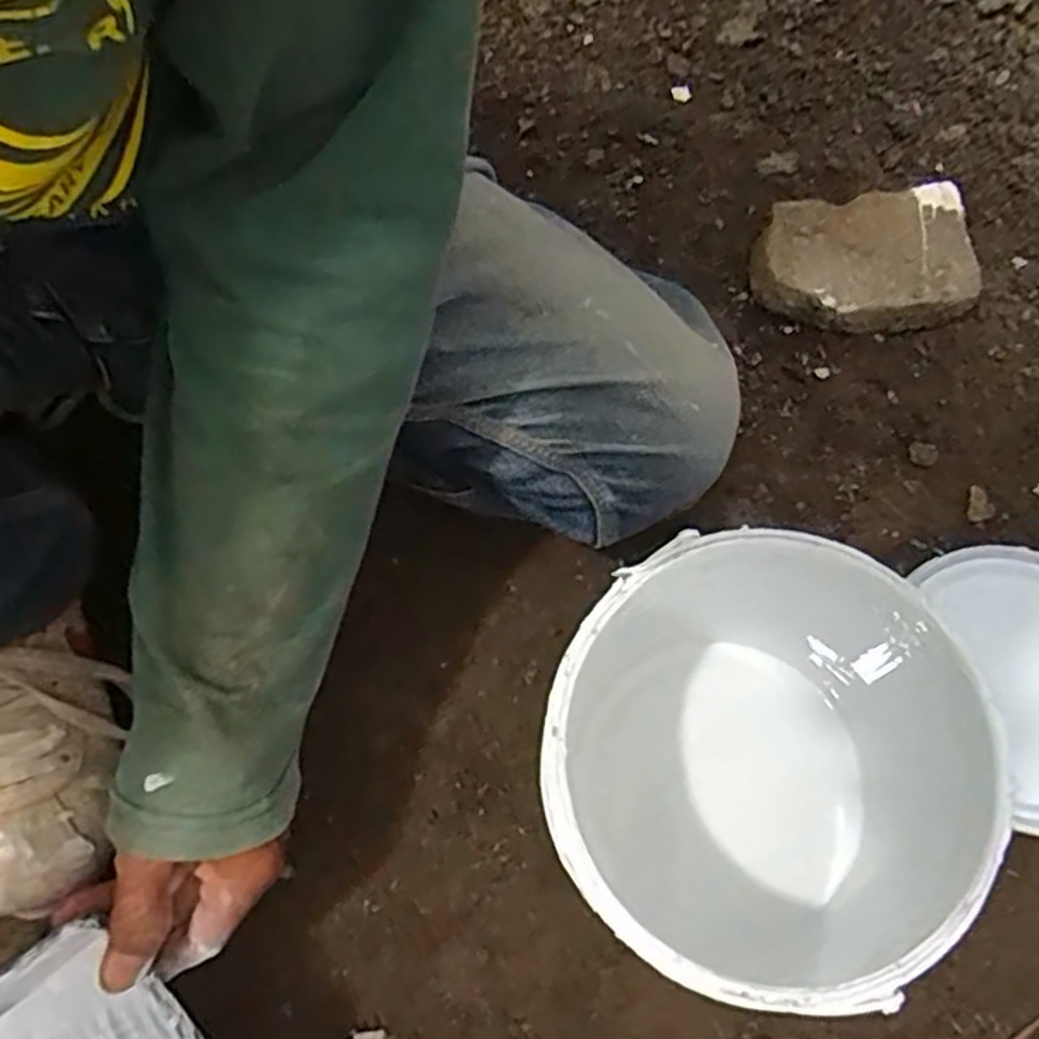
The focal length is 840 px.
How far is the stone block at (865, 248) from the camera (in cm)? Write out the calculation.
Edge pixels: (749, 282), (976, 253)
Physical size ≈ 17.2 cm
Size in pixels = sqrt((976 - 749)^2 + (282 - 253)^2) = 229 px
Distance from the camera = focal length * physical size / size in pixels = 840 * 17.2 / 229 = 63.1 cm
